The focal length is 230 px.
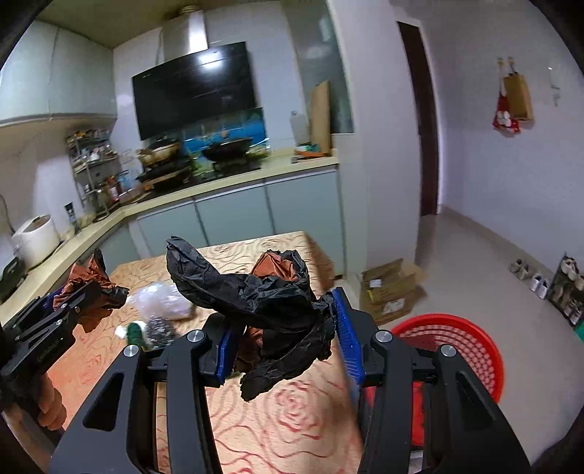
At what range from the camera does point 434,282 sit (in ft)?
3.926

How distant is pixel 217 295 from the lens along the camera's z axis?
77 millimetres

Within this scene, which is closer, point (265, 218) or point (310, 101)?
point (265, 218)

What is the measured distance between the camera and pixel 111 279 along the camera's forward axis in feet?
1.761

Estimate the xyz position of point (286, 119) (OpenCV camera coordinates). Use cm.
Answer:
(-2.4, -85.1, 143.4)

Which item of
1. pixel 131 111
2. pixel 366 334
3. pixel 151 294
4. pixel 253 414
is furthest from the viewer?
pixel 131 111

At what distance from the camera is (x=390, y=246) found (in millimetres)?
1033

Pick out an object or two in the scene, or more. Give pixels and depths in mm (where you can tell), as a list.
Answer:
- crumpled black-and-brown wrapper (263,291): 83 mm
- red basket (471,346)

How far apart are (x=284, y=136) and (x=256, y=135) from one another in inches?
8.00

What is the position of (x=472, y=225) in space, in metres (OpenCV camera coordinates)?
(1.701, -0.127, 1.585)

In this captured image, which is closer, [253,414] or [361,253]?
[253,414]

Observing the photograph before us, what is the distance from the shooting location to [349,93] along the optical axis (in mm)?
726

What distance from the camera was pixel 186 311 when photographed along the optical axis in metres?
0.353

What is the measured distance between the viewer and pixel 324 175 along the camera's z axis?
3.600 ft

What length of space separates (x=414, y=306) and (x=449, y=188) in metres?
1.471

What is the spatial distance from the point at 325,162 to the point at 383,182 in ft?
1.059

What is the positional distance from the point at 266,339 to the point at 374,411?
57 millimetres

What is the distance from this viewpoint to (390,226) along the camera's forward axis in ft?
3.214
